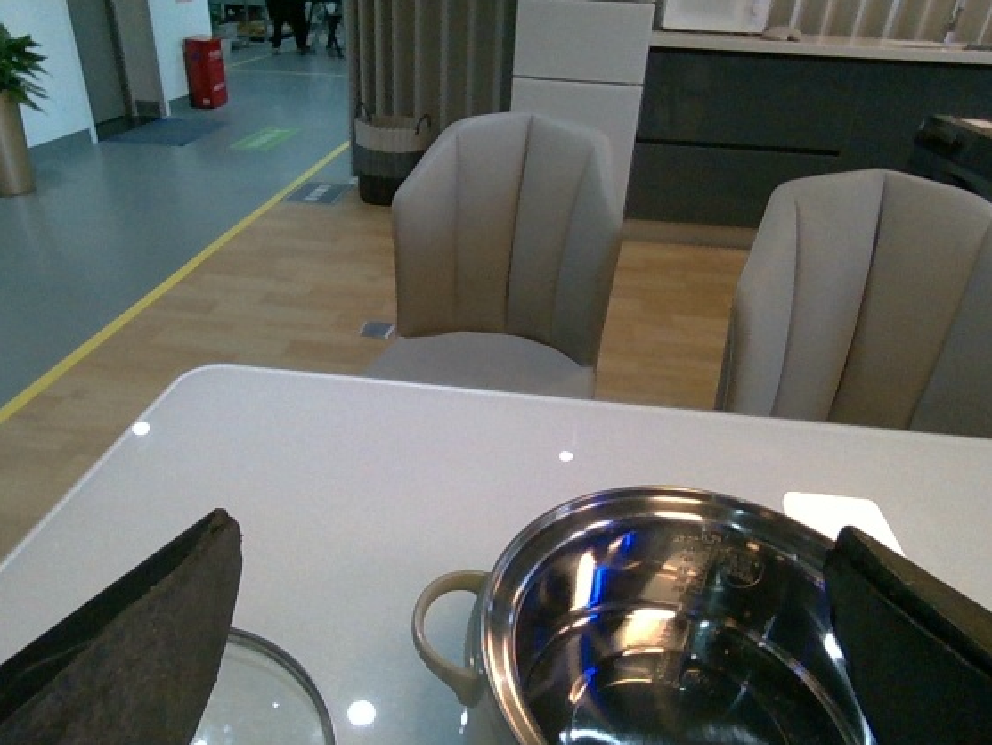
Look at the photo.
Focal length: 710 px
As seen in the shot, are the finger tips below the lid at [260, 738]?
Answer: no
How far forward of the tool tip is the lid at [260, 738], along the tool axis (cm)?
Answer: ~20.0 cm
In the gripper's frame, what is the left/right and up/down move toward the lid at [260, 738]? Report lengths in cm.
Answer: 13.8 cm to the left / 34.3 cm down
